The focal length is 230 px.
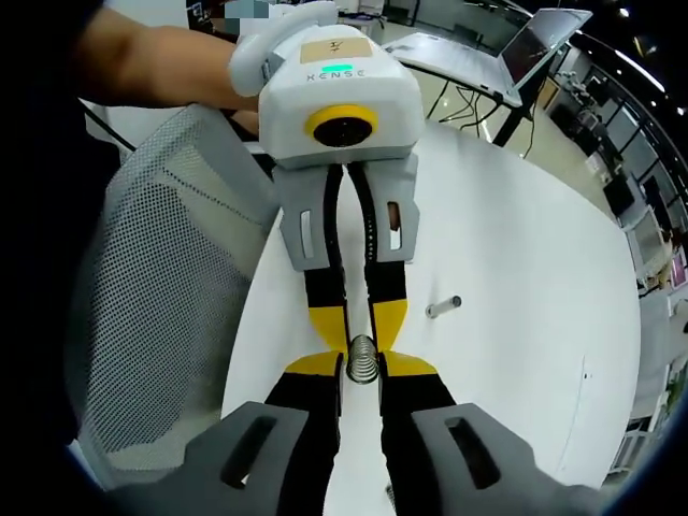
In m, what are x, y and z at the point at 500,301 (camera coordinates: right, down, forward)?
(0.197, 0.060, 0.254)

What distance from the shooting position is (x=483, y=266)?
0.27 m

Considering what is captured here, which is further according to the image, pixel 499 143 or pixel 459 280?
pixel 499 143

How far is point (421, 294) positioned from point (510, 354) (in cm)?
15.4

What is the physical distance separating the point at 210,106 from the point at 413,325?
12.30 inches

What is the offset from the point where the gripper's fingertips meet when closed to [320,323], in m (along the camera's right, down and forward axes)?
(-0.022, -0.023, 0.002)

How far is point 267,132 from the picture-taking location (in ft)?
0.24

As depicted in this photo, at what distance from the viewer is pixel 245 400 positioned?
187mm

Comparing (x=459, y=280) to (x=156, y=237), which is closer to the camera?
(x=156, y=237)

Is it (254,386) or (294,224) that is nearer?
(294,224)

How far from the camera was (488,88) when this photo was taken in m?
0.22

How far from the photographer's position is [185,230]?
0.18m

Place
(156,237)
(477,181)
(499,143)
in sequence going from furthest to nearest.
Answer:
(499,143) → (477,181) → (156,237)

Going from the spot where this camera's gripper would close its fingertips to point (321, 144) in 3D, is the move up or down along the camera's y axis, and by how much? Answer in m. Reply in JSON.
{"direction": "up", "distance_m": 0.108}

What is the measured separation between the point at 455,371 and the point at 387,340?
15.4 centimetres

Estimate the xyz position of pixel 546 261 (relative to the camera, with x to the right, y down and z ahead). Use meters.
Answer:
(0.335, 0.010, 0.288)

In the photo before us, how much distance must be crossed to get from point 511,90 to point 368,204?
337 mm

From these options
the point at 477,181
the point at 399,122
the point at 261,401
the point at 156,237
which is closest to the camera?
the point at 399,122

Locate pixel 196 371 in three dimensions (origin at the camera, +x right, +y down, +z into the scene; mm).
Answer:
(-178, 132, 190)

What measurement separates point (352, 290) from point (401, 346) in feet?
0.27

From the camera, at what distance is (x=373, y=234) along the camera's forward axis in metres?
0.13

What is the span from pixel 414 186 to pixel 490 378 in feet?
0.82

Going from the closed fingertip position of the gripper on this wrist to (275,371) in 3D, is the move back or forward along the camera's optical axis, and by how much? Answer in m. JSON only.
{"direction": "forward", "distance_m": 0.079}

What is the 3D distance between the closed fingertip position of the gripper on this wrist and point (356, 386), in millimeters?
107

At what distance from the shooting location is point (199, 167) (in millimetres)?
180

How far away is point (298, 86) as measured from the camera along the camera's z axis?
0.06 m

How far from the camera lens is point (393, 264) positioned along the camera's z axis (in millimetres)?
126
